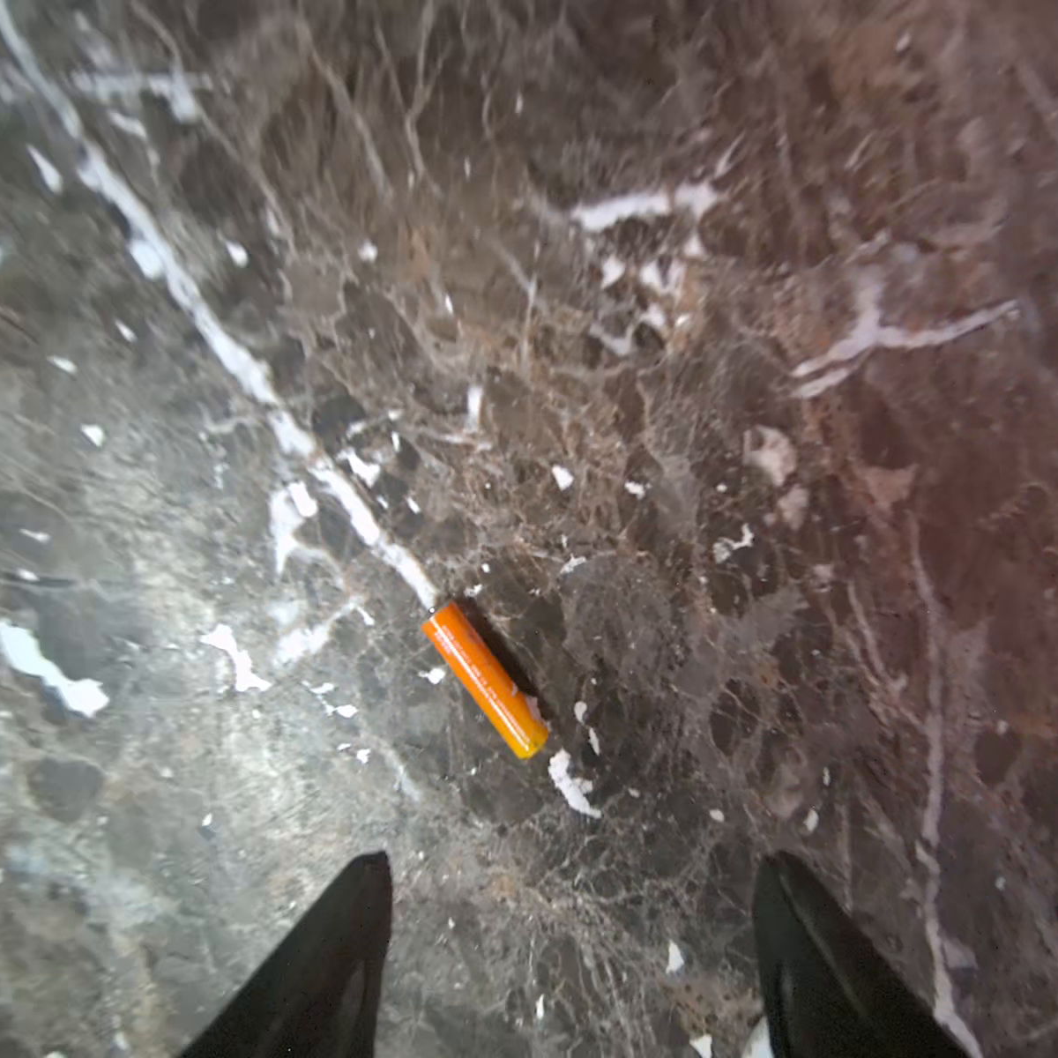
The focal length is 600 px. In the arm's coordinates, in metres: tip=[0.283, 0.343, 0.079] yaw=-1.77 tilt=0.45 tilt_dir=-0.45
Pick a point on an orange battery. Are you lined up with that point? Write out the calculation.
Orange battery: at (508, 707)
Spot straight below the gripper: (532, 741)
Offset right in the image ≈ -0.006 m
Offset up in the image ≈ 0.009 m
Image right, in the arm's axes = (cos(yaw), sin(yaw)) = (cos(-1.77), sin(-1.77)) = (-0.198, -0.980)
Image up, in the arm's axes = (-sin(yaw), cos(yaw)) = (0.980, -0.198)
Move = offset right × image right + offset up × image up = -0.006 × (-0.198, -0.980) + 0.009 × (0.980, -0.198) = (0.010, 0.004) m
Goal = tip + move = (0.283, 0.343) + (0.010, 0.004) = (0.293, 0.347) m
Length of the move = √(0.010² + 0.004²) = 0.011 m
Lined up (within 0.02 m)? 0.011 < 0.02, so yes
